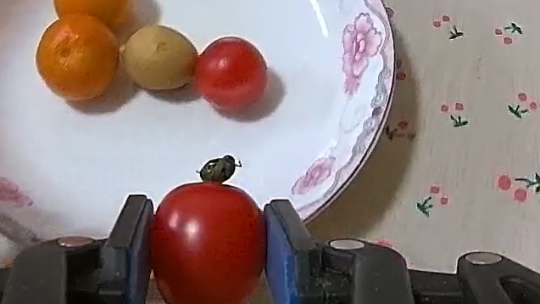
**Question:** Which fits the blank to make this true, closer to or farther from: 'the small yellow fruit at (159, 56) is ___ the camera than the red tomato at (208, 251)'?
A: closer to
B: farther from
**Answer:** B: farther from

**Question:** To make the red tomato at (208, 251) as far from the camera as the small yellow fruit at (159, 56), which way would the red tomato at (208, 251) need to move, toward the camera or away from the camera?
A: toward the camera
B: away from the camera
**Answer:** B: away from the camera

